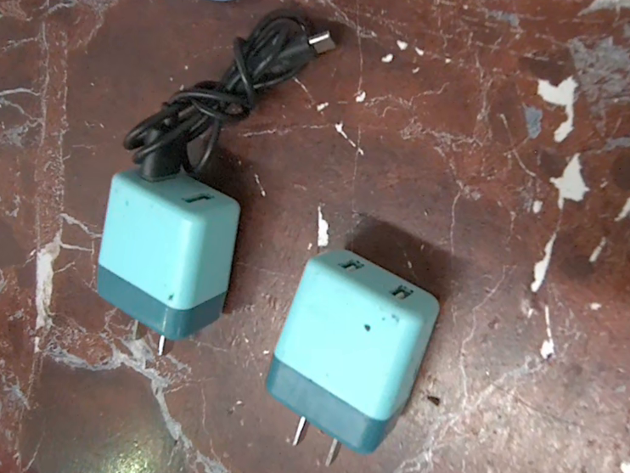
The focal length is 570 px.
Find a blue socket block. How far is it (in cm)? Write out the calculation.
Position in the image: (355, 335)
Edge pixels: (283, 326), (415, 375)
Span in pixels = sqrt((415 - 283)**2 + (375 - 326)**2) = 141 px
Physical span ~ 4.2 cm
Depth = focal length * physical span / span in pixels = 570 * 4.2 / 141 = 17.0 cm
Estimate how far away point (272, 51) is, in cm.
18.4
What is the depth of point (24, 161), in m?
0.251
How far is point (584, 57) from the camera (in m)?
0.162
